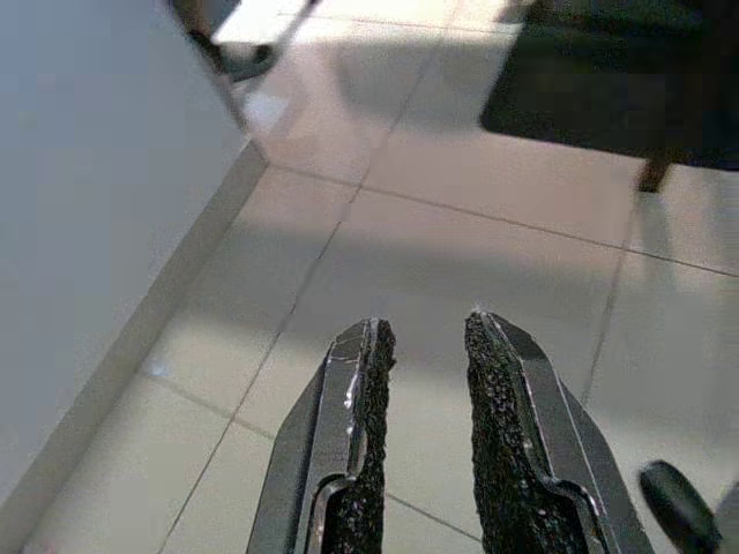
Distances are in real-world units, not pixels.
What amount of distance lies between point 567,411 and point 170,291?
3.468 ft

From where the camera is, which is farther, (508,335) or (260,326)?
(260,326)

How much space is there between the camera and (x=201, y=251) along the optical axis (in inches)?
41.93

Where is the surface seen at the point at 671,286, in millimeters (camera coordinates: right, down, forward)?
(546, 26, 847)

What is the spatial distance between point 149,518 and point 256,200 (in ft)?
2.279

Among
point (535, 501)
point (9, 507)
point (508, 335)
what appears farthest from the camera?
point (9, 507)

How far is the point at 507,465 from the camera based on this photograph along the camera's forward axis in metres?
0.070

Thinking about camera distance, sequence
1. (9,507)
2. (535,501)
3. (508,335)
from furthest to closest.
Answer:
(9,507) → (508,335) → (535,501)

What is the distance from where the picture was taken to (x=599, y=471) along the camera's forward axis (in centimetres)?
6.5

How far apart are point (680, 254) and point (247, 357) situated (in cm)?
85.3

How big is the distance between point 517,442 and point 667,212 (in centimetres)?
100.4

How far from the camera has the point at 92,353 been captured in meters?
0.890

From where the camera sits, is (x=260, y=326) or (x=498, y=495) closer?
(x=498, y=495)

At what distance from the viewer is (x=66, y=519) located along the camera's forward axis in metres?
0.859

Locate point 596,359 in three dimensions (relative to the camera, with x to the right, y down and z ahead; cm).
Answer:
(39.4, 15.2, 81.7)

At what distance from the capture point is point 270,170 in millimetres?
1162

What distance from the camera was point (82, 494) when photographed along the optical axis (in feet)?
2.870

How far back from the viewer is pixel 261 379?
0.914m

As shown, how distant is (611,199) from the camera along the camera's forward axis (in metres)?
0.930

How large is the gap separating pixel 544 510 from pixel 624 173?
3.398ft

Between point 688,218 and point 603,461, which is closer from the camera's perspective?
point 603,461

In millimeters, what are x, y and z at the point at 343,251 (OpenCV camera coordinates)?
(-62, -47, 1006)

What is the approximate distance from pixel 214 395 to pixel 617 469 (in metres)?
0.942
